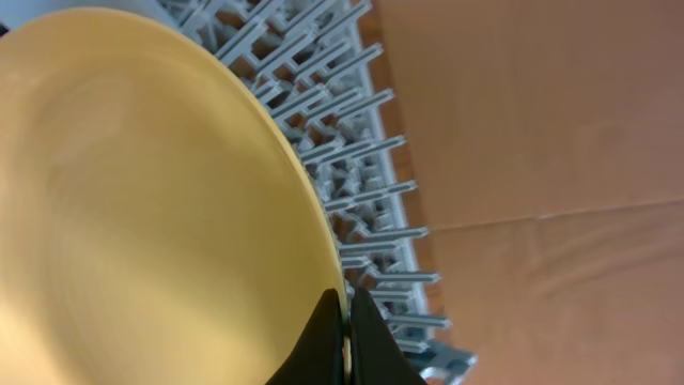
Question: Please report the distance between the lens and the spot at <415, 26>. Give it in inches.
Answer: 20.8 in

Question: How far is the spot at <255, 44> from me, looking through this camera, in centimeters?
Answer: 34.9 cm

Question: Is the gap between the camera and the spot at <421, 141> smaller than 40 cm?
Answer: no

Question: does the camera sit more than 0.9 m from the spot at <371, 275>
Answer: no

